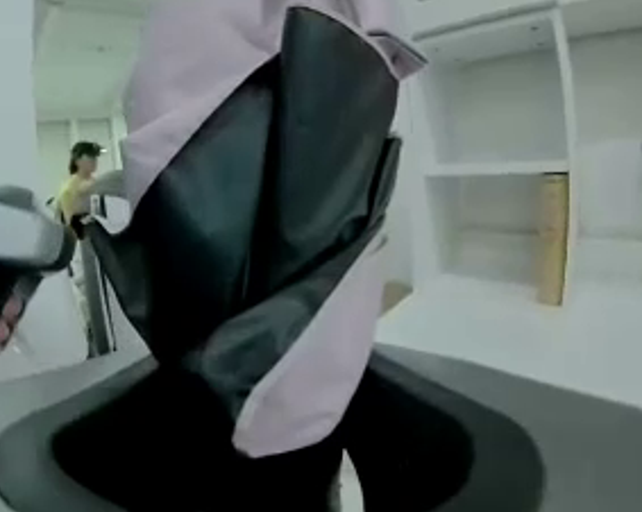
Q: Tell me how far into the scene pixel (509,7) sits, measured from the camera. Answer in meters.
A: Roughly 0.450 meters from the viewpoint.
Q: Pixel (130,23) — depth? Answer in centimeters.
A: That's 231.9 centimeters.
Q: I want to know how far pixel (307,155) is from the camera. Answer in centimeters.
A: Around 8.0 centimeters.
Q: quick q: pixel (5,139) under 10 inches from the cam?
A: No.
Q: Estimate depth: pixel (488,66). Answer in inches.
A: Pixel (488,66) sits about 27.9 inches away.
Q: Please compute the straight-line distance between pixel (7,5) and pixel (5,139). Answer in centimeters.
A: Around 54.9 centimeters, point to point.
